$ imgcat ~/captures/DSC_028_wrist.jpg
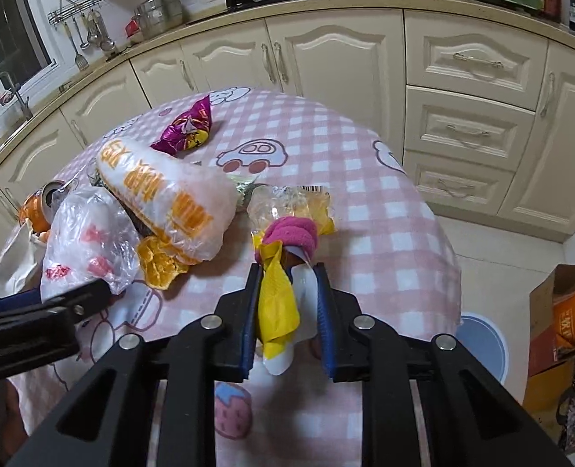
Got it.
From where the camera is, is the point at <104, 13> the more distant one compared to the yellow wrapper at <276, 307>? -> yes
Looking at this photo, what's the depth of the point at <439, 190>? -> 83.9 cm
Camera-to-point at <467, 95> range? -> 53.3 cm
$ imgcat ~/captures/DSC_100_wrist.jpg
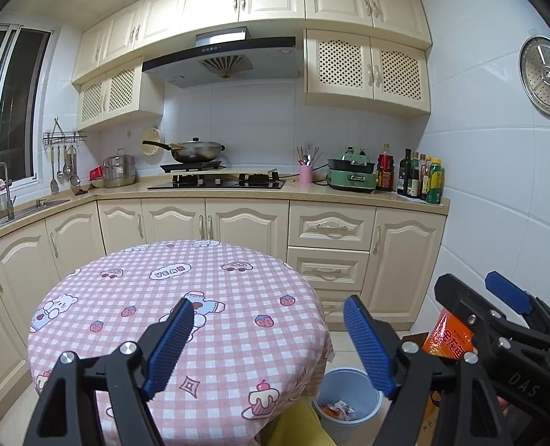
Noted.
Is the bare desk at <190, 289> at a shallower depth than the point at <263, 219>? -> yes
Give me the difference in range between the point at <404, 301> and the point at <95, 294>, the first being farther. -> 76.4 cm
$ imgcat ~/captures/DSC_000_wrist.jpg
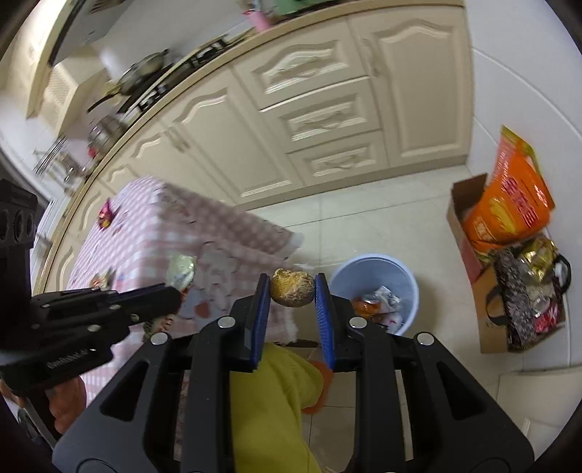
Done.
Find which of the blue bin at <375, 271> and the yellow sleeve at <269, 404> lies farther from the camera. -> the blue bin
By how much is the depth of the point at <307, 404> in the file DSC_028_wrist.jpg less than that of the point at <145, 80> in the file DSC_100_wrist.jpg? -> 111.8 cm
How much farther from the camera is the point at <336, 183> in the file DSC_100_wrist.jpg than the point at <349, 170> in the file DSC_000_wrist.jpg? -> 19.4 cm
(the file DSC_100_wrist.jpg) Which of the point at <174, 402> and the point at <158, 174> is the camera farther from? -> the point at <158, 174>
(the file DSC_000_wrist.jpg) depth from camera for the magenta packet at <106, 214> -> 33.8 cm
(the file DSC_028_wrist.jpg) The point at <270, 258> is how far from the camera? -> 11.2 cm
